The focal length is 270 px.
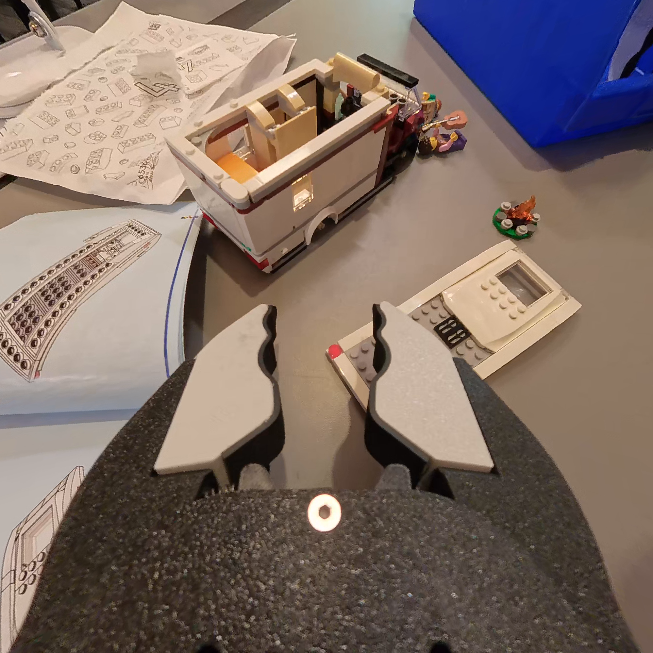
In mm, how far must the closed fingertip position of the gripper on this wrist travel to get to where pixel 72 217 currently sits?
197

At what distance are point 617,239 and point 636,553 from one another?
0.675 feet

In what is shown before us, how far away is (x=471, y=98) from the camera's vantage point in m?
0.278

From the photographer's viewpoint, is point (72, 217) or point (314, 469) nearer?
point (314, 469)

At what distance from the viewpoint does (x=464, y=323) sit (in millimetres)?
168

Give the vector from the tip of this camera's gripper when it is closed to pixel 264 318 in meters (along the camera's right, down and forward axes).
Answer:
(-0.025, 0.007, -0.032)

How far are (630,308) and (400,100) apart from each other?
0.710 feet

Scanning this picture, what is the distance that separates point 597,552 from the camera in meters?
0.048

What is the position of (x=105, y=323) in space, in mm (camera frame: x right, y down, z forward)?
(-104, -1, 129)

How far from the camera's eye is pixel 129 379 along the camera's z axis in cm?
12.6

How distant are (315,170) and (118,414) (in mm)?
171

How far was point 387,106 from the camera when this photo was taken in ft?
0.523

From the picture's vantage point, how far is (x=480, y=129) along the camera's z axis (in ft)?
0.849

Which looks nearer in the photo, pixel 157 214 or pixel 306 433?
pixel 306 433

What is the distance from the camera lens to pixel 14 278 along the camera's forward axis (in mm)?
138

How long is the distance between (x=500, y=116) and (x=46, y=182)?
400mm

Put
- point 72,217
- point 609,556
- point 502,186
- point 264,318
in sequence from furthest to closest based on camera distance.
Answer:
point 502,186
point 72,217
point 609,556
point 264,318

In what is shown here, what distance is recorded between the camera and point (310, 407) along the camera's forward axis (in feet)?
0.517

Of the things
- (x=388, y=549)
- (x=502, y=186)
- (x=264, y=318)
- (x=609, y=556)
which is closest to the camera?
(x=388, y=549)

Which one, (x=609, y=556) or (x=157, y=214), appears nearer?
(x=609, y=556)

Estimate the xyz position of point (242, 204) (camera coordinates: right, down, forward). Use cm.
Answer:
(-4.1, -5.9, 13.2)

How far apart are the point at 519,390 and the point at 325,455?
12.1 cm

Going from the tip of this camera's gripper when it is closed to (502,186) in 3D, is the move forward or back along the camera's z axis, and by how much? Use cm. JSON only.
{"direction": "forward", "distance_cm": 8.7}

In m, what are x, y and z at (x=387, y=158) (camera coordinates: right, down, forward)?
(0.047, -0.130, 0.212)

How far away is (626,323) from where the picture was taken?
18.2 cm

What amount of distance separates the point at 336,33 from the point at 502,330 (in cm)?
39.3

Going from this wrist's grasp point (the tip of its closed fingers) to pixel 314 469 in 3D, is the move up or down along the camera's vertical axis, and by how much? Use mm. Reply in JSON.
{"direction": "down", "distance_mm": 86}
